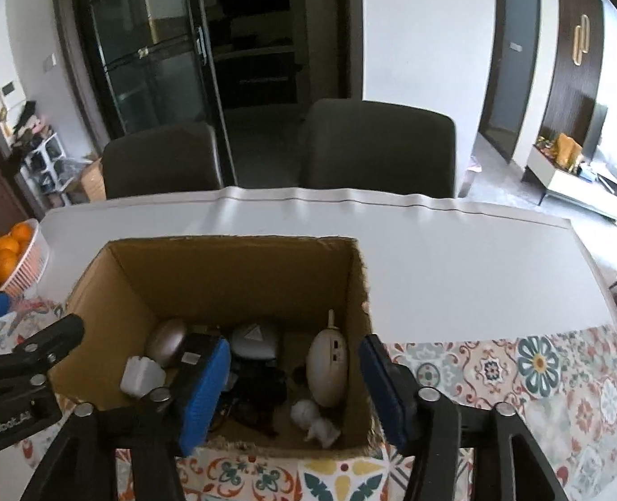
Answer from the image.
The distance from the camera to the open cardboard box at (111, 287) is 8.6 in.
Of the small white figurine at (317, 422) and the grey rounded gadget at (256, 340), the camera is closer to the small white figurine.
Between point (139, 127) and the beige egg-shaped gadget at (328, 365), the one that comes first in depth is the beige egg-shaped gadget at (328, 365).
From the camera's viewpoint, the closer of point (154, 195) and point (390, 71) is point (154, 195).
